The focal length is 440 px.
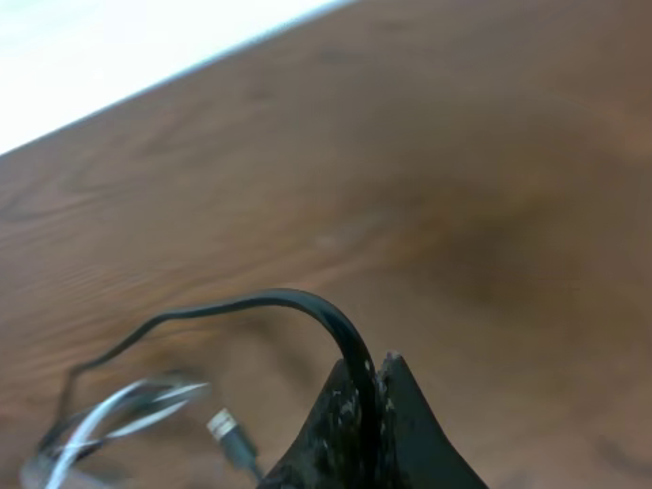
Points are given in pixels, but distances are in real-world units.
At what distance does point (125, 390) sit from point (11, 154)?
38.5cm

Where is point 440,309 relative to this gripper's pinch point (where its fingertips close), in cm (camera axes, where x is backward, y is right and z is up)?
(-25.4, 8.5, -1.7)

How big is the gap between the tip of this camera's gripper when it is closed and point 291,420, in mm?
274

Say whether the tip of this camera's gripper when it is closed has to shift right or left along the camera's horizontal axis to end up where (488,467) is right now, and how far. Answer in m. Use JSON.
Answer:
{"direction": "right", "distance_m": 0.104}

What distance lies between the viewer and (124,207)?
0.497 metres

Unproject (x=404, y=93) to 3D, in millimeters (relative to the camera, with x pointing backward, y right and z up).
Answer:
(-455, 82, 159)

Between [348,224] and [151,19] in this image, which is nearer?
[348,224]

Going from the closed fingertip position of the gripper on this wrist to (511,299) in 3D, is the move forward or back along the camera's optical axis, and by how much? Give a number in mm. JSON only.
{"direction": "forward", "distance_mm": 241}

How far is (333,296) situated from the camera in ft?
1.248

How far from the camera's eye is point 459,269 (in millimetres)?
358

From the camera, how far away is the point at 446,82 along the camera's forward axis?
44.5cm

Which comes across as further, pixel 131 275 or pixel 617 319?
pixel 131 275

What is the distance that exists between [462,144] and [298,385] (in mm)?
262

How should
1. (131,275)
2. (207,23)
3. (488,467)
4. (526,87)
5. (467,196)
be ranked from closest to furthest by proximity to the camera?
(488,467)
(467,196)
(526,87)
(131,275)
(207,23)

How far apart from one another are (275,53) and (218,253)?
0.867 feet

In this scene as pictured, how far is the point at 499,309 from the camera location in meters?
0.335

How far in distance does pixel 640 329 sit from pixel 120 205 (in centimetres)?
50.4

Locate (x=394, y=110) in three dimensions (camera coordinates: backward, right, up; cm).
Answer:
(-44.9, 7.1, 13.8)

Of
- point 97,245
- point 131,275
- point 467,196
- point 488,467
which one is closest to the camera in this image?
point 488,467

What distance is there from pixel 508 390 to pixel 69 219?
0.482 meters

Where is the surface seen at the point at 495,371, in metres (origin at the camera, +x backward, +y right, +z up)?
(-0.318, 0.126, -0.094)

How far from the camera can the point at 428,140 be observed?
0.421 meters

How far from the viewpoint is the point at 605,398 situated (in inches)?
11.39

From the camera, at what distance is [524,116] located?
40.2 centimetres

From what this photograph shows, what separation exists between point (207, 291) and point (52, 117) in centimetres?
34.2

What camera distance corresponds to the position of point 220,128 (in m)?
0.508

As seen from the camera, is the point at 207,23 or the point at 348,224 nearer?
the point at 348,224
